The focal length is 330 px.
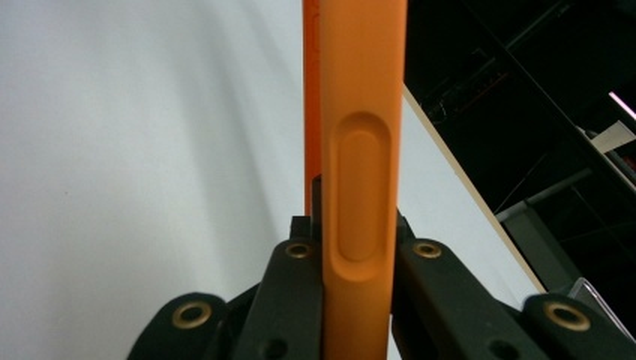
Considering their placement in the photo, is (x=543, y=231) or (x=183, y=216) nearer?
(x=183, y=216)

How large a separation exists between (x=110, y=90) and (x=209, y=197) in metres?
0.09

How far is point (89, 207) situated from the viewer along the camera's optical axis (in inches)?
5.79

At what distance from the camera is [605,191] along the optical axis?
4.428 feet

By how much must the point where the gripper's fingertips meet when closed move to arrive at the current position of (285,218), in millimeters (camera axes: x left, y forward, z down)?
(30, 101, 19)

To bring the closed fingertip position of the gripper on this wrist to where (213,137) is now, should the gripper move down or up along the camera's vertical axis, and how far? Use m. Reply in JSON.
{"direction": "up", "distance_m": 0.035}

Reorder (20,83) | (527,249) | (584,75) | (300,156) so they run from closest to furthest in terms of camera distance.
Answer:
1. (20,83)
2. (300,156)
3. (584,75)
4. (527,249)

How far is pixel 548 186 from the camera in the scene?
1524mm

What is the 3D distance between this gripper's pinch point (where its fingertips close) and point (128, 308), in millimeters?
101

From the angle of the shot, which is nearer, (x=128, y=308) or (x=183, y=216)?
(x=128, y=308)

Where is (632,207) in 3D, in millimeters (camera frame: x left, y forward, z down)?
(-823, 847, 75)

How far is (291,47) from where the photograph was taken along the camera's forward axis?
0.36 meters

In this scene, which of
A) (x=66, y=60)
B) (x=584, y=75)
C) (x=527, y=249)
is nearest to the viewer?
(x=66, y=60)

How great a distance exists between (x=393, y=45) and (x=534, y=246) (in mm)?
1773

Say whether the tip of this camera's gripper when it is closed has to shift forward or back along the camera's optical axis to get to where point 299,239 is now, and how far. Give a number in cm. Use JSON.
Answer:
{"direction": "back", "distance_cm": 2.9}

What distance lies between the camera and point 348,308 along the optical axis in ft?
0.20

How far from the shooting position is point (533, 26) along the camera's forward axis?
169.8 centimetres

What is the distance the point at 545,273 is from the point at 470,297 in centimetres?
177.3

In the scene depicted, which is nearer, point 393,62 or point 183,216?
point 393,62

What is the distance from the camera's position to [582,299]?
256 millimetres

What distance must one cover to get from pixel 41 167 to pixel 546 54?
203.8 centimetres

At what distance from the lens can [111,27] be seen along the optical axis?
0.719 feet

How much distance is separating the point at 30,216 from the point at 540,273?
5.936ft

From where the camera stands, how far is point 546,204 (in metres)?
1.51

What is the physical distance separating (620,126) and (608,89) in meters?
0.33

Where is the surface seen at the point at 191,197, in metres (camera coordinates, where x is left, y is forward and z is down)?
(0.070, 0.182, 0.010)

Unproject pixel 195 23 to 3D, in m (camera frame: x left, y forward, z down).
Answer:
(0.105, 0.280, -0.135)
